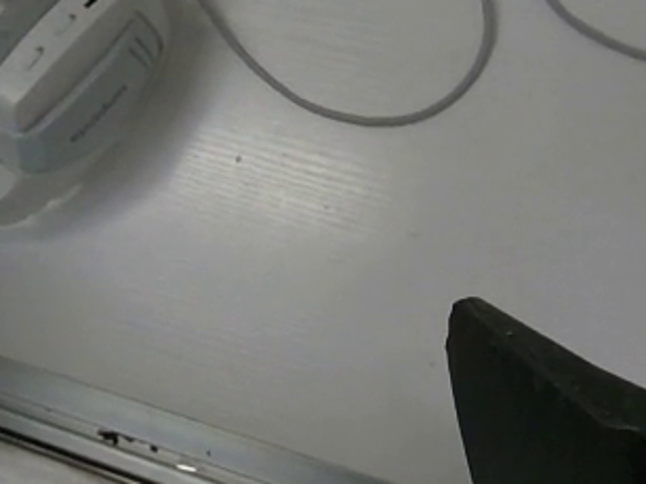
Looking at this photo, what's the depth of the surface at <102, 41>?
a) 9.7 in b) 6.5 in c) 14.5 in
c)

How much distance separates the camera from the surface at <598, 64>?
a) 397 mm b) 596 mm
a)

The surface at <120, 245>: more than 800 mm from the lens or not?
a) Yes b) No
b)

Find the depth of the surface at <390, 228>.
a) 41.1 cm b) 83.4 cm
a)

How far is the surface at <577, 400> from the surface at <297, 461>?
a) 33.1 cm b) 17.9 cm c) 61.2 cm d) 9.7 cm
a)

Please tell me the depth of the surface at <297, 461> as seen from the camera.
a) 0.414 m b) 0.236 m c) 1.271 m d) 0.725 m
a)

